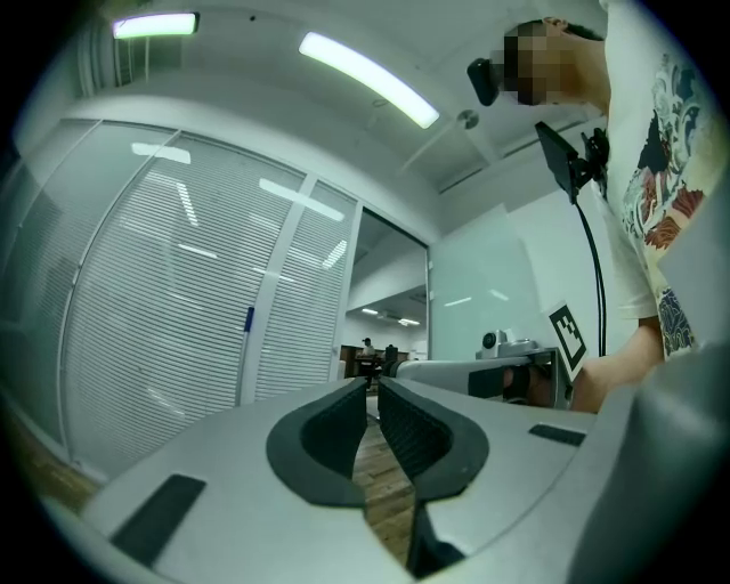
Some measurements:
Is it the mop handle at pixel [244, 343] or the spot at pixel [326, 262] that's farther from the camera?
The spot at pixel [326, 262].
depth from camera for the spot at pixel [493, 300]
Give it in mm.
1177 millimetres.
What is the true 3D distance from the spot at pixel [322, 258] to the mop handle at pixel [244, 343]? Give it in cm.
69.5 centimetres.
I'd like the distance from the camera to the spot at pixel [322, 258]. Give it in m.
1.122 metres.
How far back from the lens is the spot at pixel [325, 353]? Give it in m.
0.988 metres.
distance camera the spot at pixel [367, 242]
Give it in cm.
386.7 centimetres.
